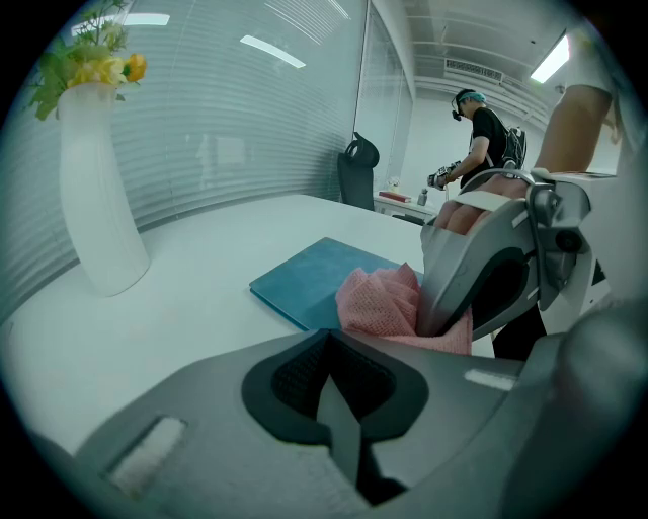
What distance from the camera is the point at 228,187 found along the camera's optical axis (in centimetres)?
41.7

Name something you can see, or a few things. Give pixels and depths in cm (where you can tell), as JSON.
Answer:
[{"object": "tall white vase", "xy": [92, 192]}, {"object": "dark office chair", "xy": [355, 172], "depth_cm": 80.9}]

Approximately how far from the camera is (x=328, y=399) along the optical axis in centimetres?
8.0

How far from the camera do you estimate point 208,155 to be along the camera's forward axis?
1.051 ft

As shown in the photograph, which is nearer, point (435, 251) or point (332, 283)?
point (435, 251)

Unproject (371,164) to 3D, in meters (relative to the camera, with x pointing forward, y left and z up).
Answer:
(0.862, -0.298, 0.596)

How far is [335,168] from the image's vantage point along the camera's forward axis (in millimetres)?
843

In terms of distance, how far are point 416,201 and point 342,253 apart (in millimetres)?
1512

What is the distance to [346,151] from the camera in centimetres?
80.5

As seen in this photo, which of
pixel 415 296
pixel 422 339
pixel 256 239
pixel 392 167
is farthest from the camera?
pixel 392 167

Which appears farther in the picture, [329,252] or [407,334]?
[329,252]

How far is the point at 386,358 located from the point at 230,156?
0.573m

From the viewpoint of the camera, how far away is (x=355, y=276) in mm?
120

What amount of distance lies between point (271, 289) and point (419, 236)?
383 mm

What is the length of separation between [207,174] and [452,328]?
1.891ft

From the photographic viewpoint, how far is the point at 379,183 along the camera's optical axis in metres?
1.486

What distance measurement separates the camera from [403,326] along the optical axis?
95 mm

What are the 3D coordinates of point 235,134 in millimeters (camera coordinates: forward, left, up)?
(350, 270, 378)
